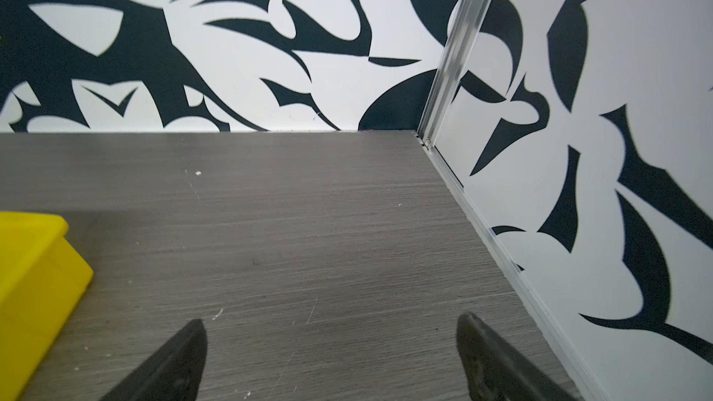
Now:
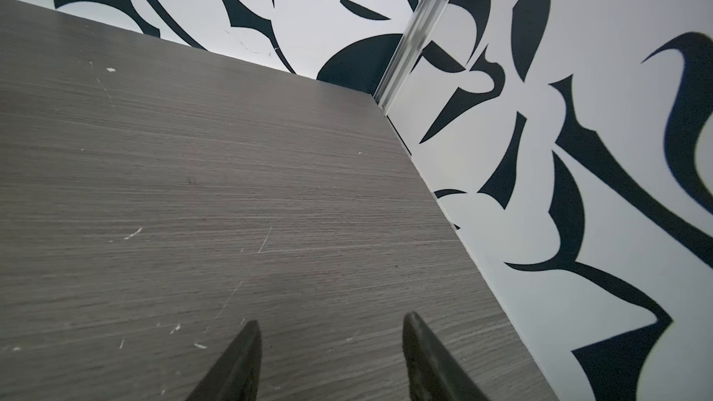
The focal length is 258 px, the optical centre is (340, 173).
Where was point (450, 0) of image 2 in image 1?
[481, 28]
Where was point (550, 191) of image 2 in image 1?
[620, 236]
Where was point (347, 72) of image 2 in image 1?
[387, 115]
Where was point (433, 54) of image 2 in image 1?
[472, 83]
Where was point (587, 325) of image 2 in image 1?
out of view
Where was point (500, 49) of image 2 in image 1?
[539, 78]
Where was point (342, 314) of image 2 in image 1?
[380, 383]
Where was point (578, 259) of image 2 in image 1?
[668, 320]
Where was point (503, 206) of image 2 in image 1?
[569, 249]
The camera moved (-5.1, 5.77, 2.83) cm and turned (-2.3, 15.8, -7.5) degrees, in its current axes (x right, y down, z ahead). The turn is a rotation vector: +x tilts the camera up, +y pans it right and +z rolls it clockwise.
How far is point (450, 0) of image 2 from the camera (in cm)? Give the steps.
Same point in image 1: (481, 28)
Lens distortion: small, but non-square pixels can throw off triangulation
Depth by eye ≈ 43.1 cm
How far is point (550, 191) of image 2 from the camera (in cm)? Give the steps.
Same point in image 1: (620, 236)
Lens distortion: small
With the camera's turn undone = (620, 236) rotated by (2.3, -15.8, 7.5) degrees = (490, 238)
Parallax in x = 490 - 550 = -60 px
Pixels from centre = 490 - 340 = 150 px
Depth = (focal length × move right - pixels from centre × move ahead) / parallax = (258 × (-5.1) - 150 × 2.83) / (-60) = (-1315.8 - 424.5) / (-60) = -1740.3 / (-60) = 29.0 cm
